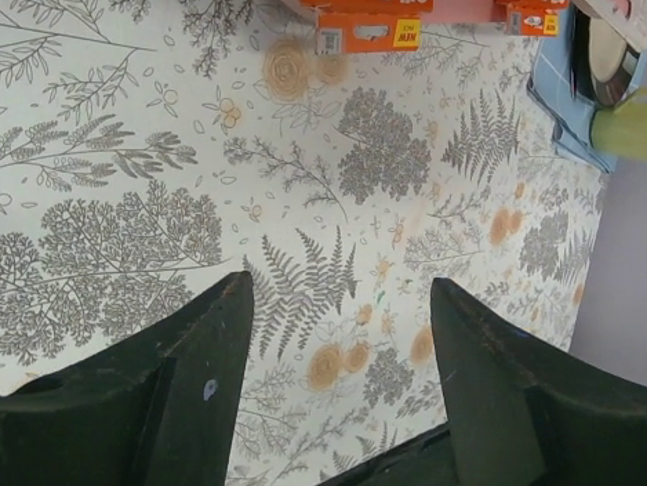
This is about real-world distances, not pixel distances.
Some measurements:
[request] Based on this photo, what's the distance between the spot at 115,90 and the spot at 447,108?
[reply] 0.308 metres
[request] Depth estimate for the spot at 341,89, please.
[reply] 0.385 metres
[request] The spot at 184,217 — depth?
[reply] 0.321 metres
[request] What's the distance to the spot at 171,477 from the camera position?
[reply] 0.085 metres
[request] Which is nearer to the camera, would you say: the spot at 333,185 or the spot at 442,104?
[reply] The spot at 333,185
[request] Am I right that the spot at 115,90 is closer to the camera than the spot at 447,108, or not?
[reply] Yes
